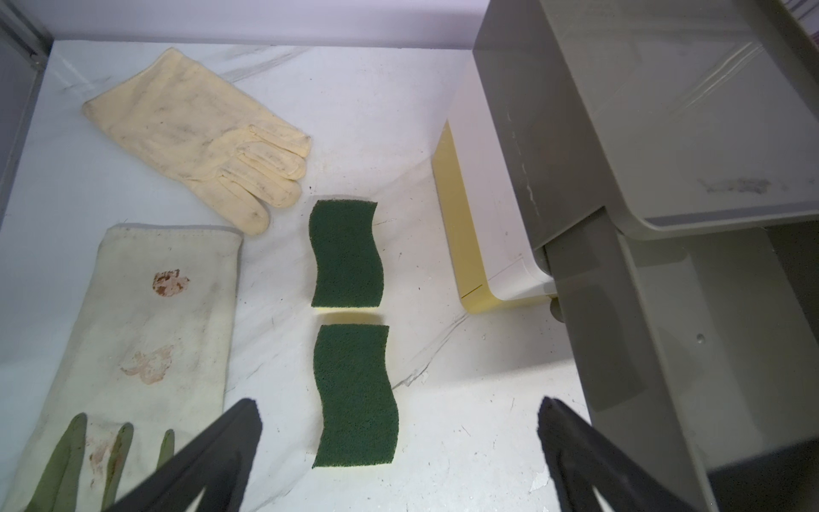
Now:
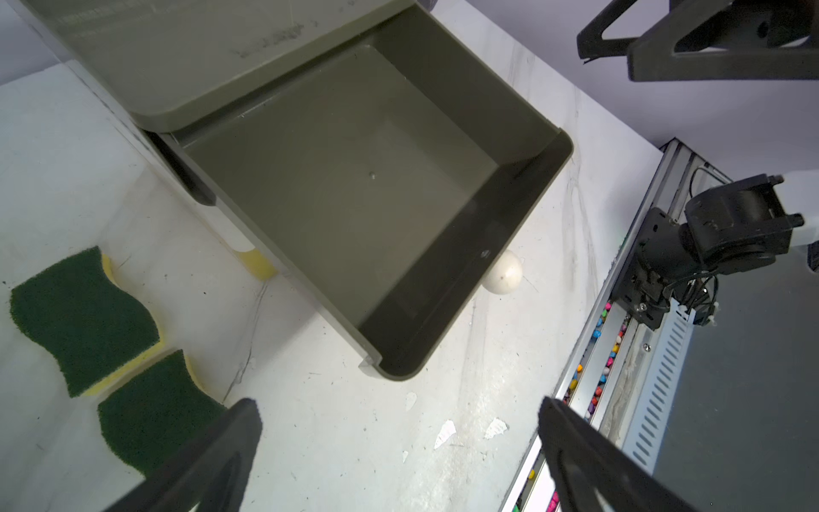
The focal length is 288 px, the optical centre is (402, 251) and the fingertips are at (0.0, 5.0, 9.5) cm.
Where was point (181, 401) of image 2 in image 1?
[371, 372]
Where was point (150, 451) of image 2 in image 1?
[335, 392]
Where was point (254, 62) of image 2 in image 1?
[719, 204]
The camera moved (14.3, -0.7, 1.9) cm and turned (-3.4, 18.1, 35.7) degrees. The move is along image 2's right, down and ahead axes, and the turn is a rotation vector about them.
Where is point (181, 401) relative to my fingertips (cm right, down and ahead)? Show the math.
Match in image 1: (371, 372)
Lens distortion: small
With the camera's turn undone = (371, 372) rotated by (3.4, -18.1, -35.7) degrees = (357, 381)
Shift in x = 357 - 181 = 176 px
Pixels from centre = 357 - 402 = -45 px
Depth = (focal length × move right - pixels from centre × move ahead) / shift = (288 × 14.3 - (-45) × 1.9) / 176 = (4118.4 - (-85.5)) / 176 = 4203.9 / 176 = 23.9 cm
Right of the camera ≈ -18.4 cm
Down from the camera ≈ 11.7 cm
From the fingertips = (right, down, depth) - fingertips = (-18.4, 11.7, 23.9) - (0.0, 5.0, 9.5) = (-18.4, 6.7, 14.4) cm
Is that point where the fingertips would close? no
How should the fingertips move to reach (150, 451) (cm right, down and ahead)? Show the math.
Match in image 1: (335, 392)
Lens distortion: small
With the camera's turn undone = (335, 392) rotated by (3.4, -18.1, -35.7) degrees = (339, 423)
Shift in x = 339 - 150 = 189 px
Pixels from centre = 339 - 402 = -63 px
Depth = (focal length × move right - pixels from centre × move ahead) / shift = (288 × 14.3 - (-63) × 1.9) / 189 = (4118.4 - (-119.7)) / 189 = 4238.1 / 189 = 22.4 cm
Right of the camera ≈ -19.7 cm
Down from the camera ≈ 14.6 cm
From the fingertips = (right, down, depth) - fingertips = (-19.7, 14.6, 22.4) - (0.0, 5.0, 9.5) = (-19.7, 9.6, 12.9) cm
Is that point where the fingertips would close? no
